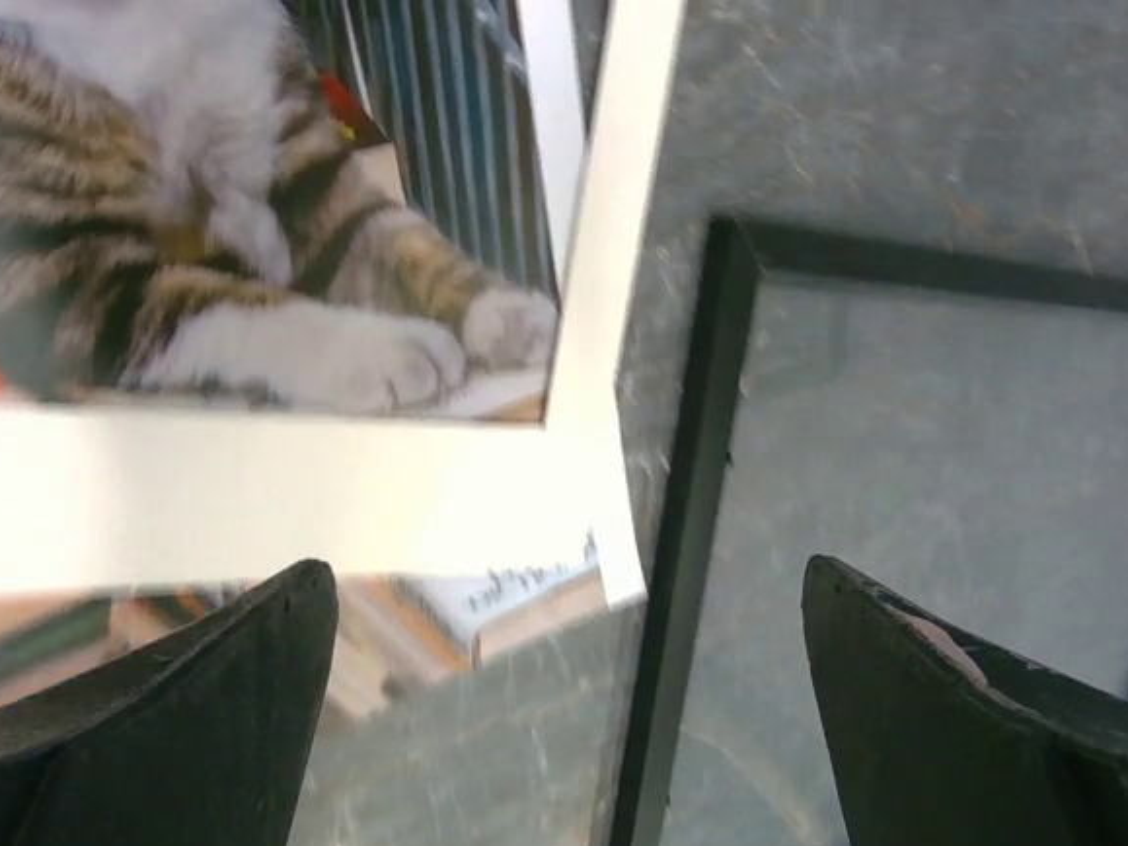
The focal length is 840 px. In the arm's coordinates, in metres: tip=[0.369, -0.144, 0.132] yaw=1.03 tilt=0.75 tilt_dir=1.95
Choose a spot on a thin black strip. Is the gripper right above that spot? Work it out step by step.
Thin black strip: at (731, 271)
Going straight down, the gripper lands at: (370, 429)
Offset right in the picture ≈ 0.125 m
Offset up in the picture ≈ 0.040 m
Picture right, in the arm's axes = (cos(yaw), sin(yaw)) = (cos(1.03), sin(1.03)) = (0.515, 0.857)
Picture up, in the arm's axes = (-sin(yaw), cos(yaw)) = (-0.857, 0.515)
Move = offset right × picture right + offset up × picture up = 0.125 × (0.515, 0.857) + 0.040 × (-0.857, 0.515) = (0.030, 0.128) m
Target = tip + move = (0.369, -0.144) + (0.030, 0.128) = (0.399, -0.016) m
Distance to move = √(0.030² + 0.128²) = 0.131 m
Lined up (within 0.02 m)? 0.131 ≥ 0.02, so no
